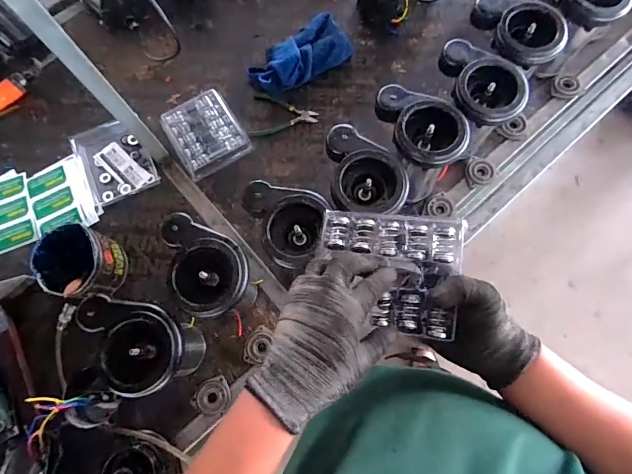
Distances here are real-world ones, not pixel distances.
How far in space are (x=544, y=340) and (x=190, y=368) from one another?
1.477m

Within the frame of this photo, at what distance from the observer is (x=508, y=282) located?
1.632 m

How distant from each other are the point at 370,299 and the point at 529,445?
18.4 cm

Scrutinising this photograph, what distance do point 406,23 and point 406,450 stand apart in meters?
0.921

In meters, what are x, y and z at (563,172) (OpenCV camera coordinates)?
(1.045, -0.272, 1.628)

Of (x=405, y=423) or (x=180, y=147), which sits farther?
(x=180, y=147)

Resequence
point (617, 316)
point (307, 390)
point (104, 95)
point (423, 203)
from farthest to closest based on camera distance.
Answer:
point (617, 316) → point (423, 203) → point (104, 95) → point (307, 390)

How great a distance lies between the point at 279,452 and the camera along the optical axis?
0.335 m

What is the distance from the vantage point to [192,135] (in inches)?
32.16

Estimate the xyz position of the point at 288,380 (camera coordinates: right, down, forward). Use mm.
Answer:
(-24, 127, 342)

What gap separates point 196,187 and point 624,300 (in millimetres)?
1671

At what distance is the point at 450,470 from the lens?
1.007ft

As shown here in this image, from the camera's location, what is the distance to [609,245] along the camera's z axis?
5.214ft

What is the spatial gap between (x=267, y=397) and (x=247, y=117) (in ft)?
2.199

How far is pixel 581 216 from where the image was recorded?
5.426ft

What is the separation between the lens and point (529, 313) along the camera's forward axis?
160.1 centimetres

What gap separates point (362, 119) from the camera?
83.7 centimetres

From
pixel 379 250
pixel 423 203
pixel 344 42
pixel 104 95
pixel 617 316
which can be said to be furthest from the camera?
pixel 617 316

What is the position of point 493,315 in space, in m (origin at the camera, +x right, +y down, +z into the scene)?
(0.179, 0.079, 0.388)

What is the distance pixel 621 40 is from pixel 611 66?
132mm

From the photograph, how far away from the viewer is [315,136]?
846 mm

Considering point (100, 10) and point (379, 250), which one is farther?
point (100, 10)

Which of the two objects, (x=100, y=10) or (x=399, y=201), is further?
(x=100, y=10)
